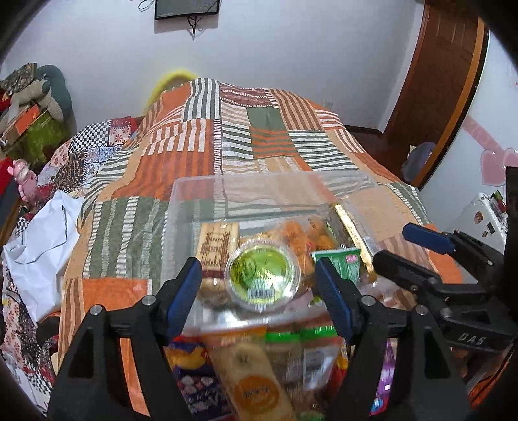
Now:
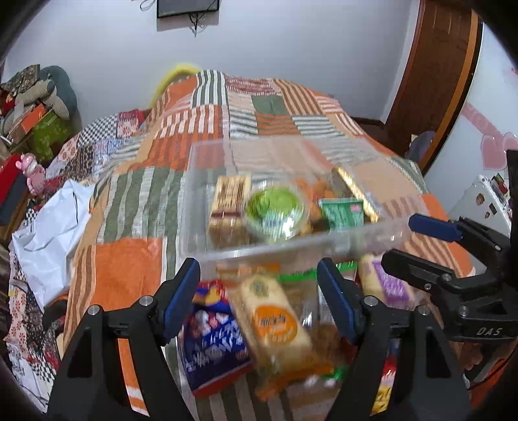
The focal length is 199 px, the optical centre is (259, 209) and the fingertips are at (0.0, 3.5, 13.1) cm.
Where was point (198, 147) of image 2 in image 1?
[182, 183]
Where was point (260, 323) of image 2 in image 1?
[242, 395]
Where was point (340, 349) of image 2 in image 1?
[322, 398]
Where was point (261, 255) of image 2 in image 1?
[245, 329]
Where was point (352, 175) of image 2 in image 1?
[350, 213]
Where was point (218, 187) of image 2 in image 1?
[201, 236]
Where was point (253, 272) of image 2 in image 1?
[237, 341]
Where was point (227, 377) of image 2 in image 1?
out of view
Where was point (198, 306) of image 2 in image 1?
[184, 371]
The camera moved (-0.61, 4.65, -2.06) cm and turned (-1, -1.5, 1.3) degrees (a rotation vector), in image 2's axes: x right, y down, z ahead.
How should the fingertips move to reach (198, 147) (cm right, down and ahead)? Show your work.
Match in image 1: (182, 183)
Lens distortion: too large to triangulate
Depth by eye ≈ 23.2 cm
Right of the camera ≈ -7.6 cm
Down from the camera ≈ -7.7 cm
From the fingertips = (right, down, depth) − fingertips = (-7.6, -7.7, 23.2) − (0.0, 3.5, 13.1) = (-7.6, -11.2, 10.1) cm
If I closed now, would that point be between the fingertips? no
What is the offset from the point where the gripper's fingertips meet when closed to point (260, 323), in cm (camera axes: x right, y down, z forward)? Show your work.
Match in image 1: (242, 395)
Lens distortion: too large to triangulate
Depth by eye ≈ 10.9 cm
Right of the camera ≈ 0.0 cm
Down from the camera ≈ 7.1 cm
From the fingertips = (right, down, depth) − fingertips = (0.0, 7.1, 10.9) − (0.0, 3.5, 13.1) = (0.0, 3.6, -2.2) cm
If I closed now, would that point be between the fingertips? no
